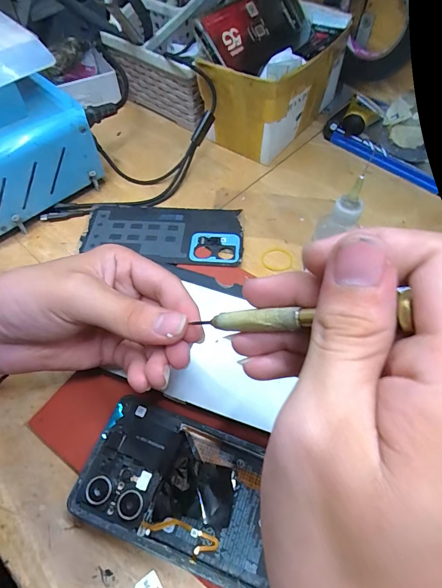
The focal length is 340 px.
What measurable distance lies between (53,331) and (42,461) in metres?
0.109

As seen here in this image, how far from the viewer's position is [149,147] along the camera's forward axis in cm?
41.3

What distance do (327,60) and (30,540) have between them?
481 mm

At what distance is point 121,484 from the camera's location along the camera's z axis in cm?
21.0

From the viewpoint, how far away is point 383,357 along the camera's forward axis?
0.323 feet

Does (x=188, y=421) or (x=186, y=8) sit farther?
(x=186, y=8)

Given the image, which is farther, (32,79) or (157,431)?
(32,79)

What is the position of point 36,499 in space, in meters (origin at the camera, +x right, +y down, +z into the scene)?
(-0.120, 0.134, 0.218)

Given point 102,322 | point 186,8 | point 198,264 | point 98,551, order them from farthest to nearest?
1. point 186,8
2. point 198,264
3. point 98,551
4. point 102,322

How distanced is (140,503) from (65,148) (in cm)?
30.5

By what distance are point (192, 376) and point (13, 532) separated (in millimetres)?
146

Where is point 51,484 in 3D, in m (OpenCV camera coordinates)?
(-0.113, 0.127, 0.223)

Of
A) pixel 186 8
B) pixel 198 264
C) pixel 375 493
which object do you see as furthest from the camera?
pixel 186 8

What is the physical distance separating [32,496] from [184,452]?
0.340ft

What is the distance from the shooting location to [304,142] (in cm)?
41.6

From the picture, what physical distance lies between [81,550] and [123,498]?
4.2cm

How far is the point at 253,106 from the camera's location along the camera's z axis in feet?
1.107

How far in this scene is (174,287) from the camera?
0.200 metres

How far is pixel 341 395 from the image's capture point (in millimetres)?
90

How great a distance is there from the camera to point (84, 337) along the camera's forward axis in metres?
0.209

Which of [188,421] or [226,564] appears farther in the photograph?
[188,421]

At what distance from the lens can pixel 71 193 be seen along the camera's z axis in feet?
1.158

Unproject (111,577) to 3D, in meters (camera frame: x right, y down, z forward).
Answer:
(-0.064, 0.167, 0.198)
